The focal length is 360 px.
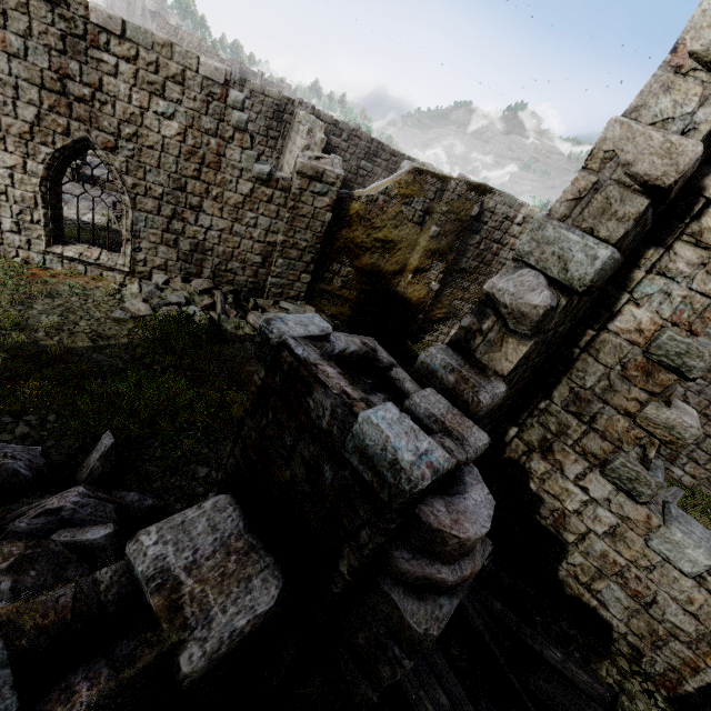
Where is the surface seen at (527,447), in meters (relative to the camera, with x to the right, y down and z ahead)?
(3.11, 1.66, 6.44)

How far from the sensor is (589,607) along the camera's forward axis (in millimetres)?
6148

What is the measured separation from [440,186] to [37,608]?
12705mm

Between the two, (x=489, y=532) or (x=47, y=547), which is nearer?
(x=47, y=547)

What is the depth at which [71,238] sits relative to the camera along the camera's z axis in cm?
1241

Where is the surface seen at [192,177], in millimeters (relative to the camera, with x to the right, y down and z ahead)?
(-4524, -4957, 9883)

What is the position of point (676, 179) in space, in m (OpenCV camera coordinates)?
(2.71, -1.49, 3.01)

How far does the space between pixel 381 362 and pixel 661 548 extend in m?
5.68

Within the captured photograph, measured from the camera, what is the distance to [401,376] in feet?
9.66

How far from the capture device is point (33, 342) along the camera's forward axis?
7.58m

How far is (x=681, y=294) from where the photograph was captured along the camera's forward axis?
16.0 ft

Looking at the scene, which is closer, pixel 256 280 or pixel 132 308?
pixel 132 308

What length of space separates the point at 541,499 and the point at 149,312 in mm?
10189

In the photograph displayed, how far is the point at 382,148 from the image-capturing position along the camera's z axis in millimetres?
19344

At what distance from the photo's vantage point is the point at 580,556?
6121 millimetres

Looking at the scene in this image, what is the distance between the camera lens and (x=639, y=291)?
5.15 m

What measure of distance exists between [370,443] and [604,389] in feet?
17.7

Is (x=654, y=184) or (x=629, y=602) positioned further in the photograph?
(x=629, y=602)

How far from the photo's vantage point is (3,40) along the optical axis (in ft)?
25.1

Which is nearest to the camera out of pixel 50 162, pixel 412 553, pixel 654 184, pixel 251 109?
pixel 412 553

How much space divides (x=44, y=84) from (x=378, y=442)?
38.7 ft

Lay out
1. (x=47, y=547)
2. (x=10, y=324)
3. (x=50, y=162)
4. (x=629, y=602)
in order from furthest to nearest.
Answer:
(x=50, y=162) > (x=10, y=324) > (x=629, y=602) > (x=47, y=547)

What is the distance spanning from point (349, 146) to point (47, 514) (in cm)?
1992
